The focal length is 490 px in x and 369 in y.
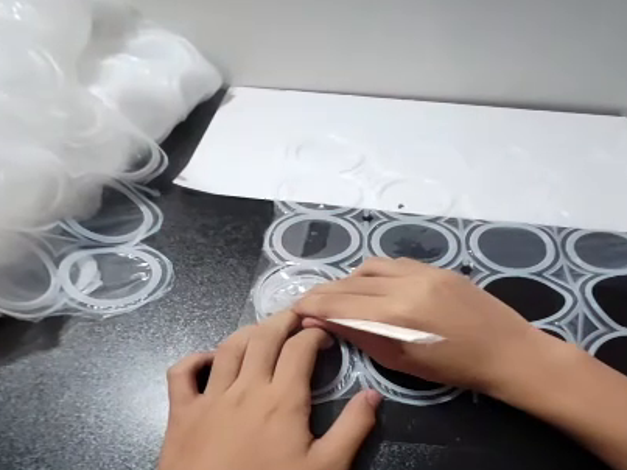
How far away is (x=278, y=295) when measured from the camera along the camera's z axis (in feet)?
1.058

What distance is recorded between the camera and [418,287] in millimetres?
242

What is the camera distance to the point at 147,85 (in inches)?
17.27

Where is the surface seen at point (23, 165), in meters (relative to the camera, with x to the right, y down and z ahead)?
(-0.175, -0.051, 0.328)

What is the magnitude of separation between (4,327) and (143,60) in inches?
11.78

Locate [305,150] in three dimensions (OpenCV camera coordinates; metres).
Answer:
(-0.005, -0.090, 0.449)

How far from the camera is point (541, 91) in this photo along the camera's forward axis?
0.475 meters

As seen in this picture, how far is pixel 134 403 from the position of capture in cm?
26.8

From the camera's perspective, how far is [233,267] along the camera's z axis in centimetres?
35.0

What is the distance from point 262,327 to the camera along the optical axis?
265 millimetres

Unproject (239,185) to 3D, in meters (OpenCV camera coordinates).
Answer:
(-0.057, -0.047, 0.410)

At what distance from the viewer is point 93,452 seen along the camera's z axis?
0.246 metres

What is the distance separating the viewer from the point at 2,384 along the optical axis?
0.281m

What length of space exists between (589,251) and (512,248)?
2.29 inches
